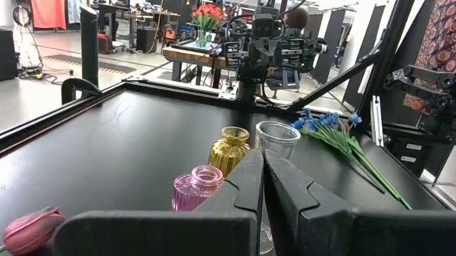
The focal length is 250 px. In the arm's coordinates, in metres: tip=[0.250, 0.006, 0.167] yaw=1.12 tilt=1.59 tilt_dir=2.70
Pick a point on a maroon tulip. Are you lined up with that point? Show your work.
Maroon tulip: at (27, 235)
Where the gripper would land if it went straight down: below the picture
Gap right in the picture ≈ -0.195 m
Gap up in the picture ≈ 0.092 m
Picture right, in the arm's axes = (cos(yaw), sin(yaw)) = (cos(1.12), sin(1.12)) = (0.436, 0.900)
Picture up, in the arm's axes = (-sin(yaw), cos(yaw)) = (-0.900, 0.436)
Move = gap right · picture right + gap up · picture up = -0.195 · (0.436, 0.900) + 0.092 · (-0.900, 0.436) = (-0.168, -0.135) m
Goal = tip + move = (0.250, 0.006) + (-0.168, -0.135) = (0.082, -0.129) m
Distance to move = √((-0.168)² + (-0.135)²) = 0.216 m
Lined up (within 0.02 m)? 0.216 ≥ 0.02, so no
